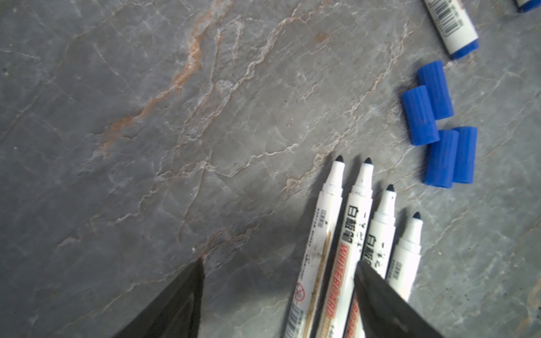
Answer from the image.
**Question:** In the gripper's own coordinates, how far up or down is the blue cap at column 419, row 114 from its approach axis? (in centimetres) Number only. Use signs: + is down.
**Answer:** -6.1

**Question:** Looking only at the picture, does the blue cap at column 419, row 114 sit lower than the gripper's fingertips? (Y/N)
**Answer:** N

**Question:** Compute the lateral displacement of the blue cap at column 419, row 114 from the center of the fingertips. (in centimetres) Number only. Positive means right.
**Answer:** +9.3

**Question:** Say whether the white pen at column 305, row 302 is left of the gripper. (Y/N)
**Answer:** N

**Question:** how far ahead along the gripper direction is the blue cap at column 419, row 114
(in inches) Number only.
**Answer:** 2.3

